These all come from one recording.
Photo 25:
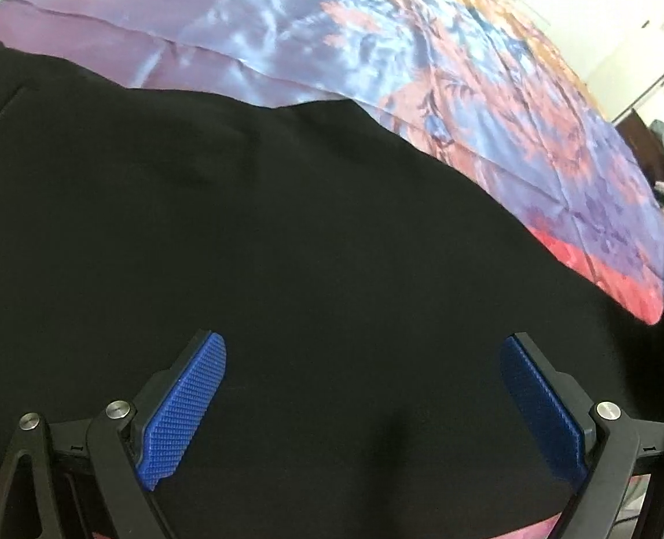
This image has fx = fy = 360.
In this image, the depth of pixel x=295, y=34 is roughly 27.0 cm.
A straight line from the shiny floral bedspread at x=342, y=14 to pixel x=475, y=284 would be 32.8 cm long.
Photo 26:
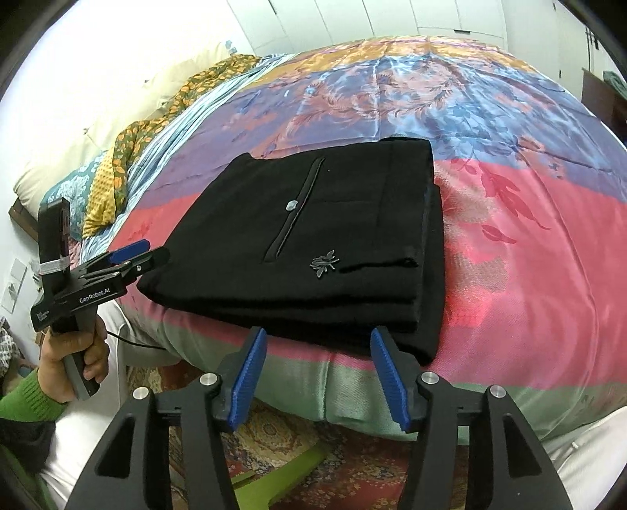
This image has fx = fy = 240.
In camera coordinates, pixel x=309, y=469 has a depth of 34.2 cm.
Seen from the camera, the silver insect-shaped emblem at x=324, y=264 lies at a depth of 15.0 cm.
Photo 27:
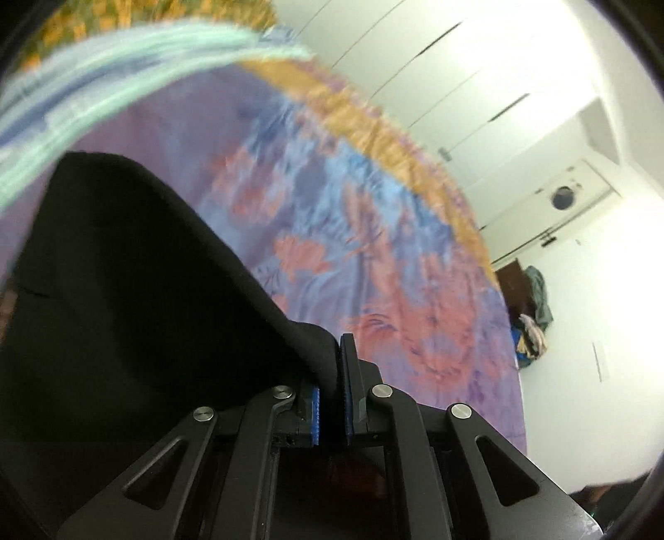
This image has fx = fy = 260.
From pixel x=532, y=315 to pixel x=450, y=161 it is 148.9 cm.
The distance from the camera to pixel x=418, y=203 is 68.3 cm.
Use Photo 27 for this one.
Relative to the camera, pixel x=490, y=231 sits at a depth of 269.6 cm.
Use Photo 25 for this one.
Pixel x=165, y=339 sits 11.8 cm from the camera.
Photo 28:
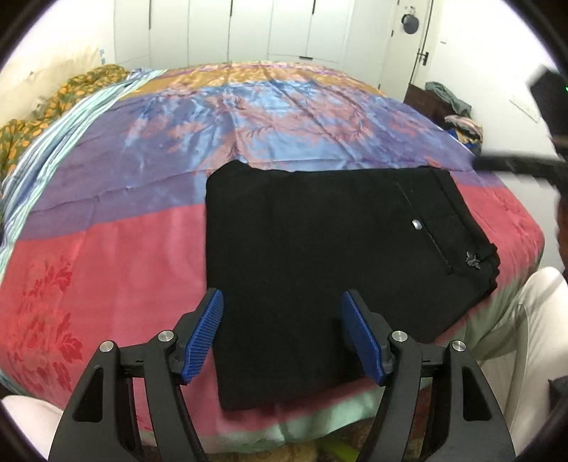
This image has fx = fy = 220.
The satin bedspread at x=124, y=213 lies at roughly 23.2 cm from the camera.
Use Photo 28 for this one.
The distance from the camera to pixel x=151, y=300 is 16.6 cm.
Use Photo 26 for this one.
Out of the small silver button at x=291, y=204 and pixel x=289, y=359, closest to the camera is pixel x=289, y=359.
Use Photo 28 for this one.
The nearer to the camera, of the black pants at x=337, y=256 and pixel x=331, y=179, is the black pants at x=337, y=256.
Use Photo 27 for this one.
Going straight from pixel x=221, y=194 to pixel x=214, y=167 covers 4.7 cm.
